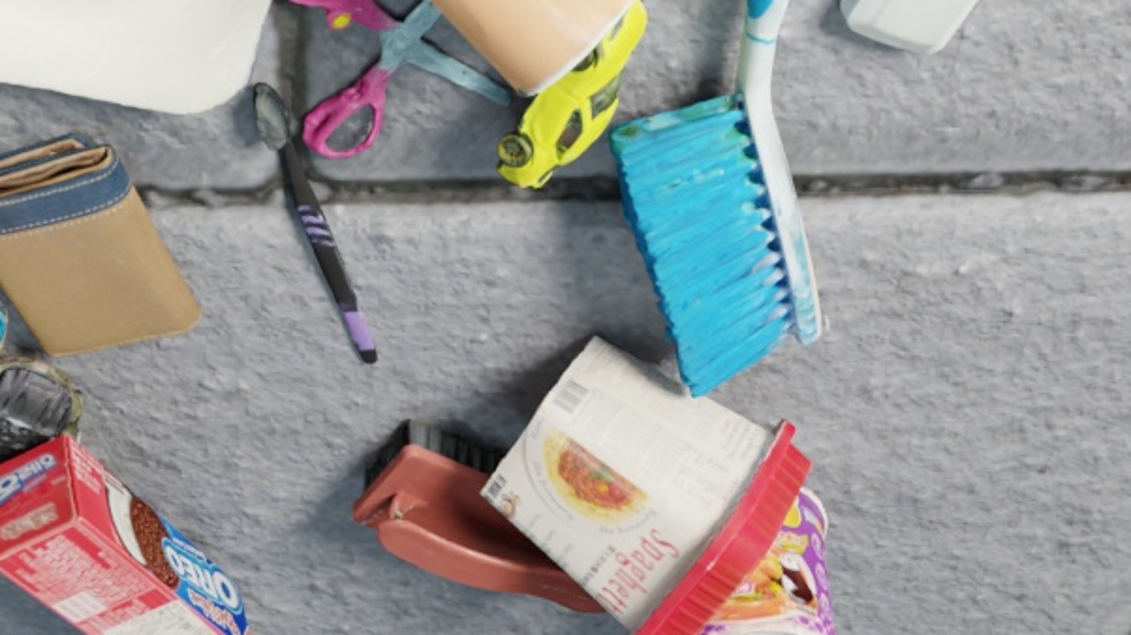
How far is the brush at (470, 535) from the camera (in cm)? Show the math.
Edge pixels: (352, 509), (603, 611)
Real size parallel to the image plane ~ 14.5 cm
Apparent size = sqrt((603 - 352)**2 + (611 - 509)**2) = 271 px
Focal length ~ 1720 px
Depth = focal length * real size / apparent size = 1720 * 14.5 / 271 = 92.0 cm
